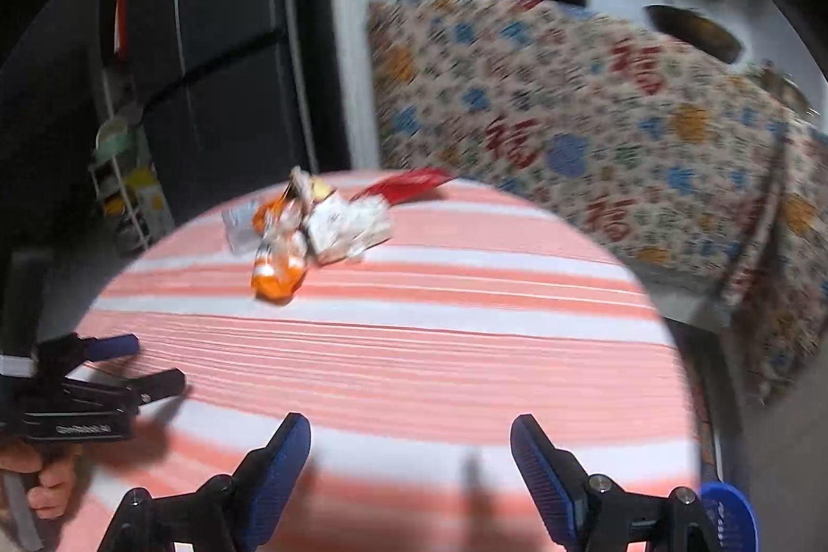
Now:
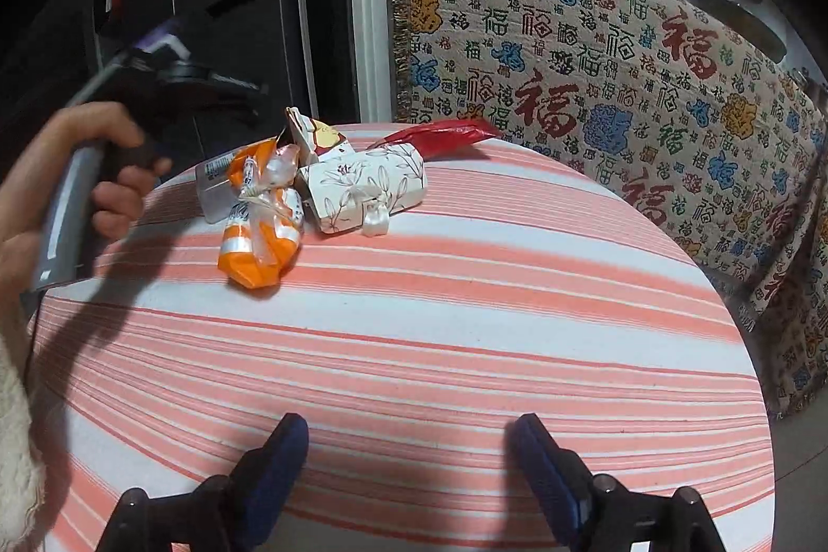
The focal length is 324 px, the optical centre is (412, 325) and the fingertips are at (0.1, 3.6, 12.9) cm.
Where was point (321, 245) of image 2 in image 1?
[319, 270]
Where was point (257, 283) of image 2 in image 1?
[278, 294]
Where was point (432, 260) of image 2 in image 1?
[399, 278]
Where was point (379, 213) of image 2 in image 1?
[358, 247]
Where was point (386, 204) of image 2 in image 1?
[363, 241]
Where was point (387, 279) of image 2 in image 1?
[367, 291]
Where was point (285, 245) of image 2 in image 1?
[295, 270]
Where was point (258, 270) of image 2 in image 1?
[278, 286]
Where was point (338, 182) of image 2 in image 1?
[329, 227]
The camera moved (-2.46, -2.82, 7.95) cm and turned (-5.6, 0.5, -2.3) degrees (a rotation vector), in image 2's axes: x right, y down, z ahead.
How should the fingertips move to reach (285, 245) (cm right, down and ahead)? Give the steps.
In image 1: (295, 270)
Lens distortion: too large to triangulate
Estimated depth ≈ 15.2 cm
Right of the camera ≈ -6.4 cm
Down from the camera ≈ -4.0 cm
From the fingertips = (right, down, depth) − fingertips = (-6.4, -4.0, 15.2) − (0.1, 3.6, 12.9) = (-6.5, -7.6, 2.3) cm
Would the fingertips close on that exact spot? no
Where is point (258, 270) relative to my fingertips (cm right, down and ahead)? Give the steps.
In image 1: (278, 286)
Lens distortion: small
Without the rotation = (278, 286) rotated by (5.6, -0.5, 2.3) degrees = (275, 248)
Shift in y = 248 − 270 = -22 px
Pixels from centre = 248 − 325 = -77 px
Depth = (focal length × move down − pixels from centre × move ahead) ÷ shift = (324 × (-2.82) − (-77) × 7.95) ÷ (-22) = (-913.68 − (-612.15)) ÷ (-22) = -301.53 ÷ (-22) = 13.7 cm
Right of the camera ≈ -7.2 cm
Down from the camera ≈ -2.6 cm
From the fingertips = (right, down, depth) − fingertips = (-7.2, -2.6, 13.7) − (0.1, 3.6, 12.9) = (-7.3, -6.2, 0.8) cm
Would the fingertips close on that exact spot? no
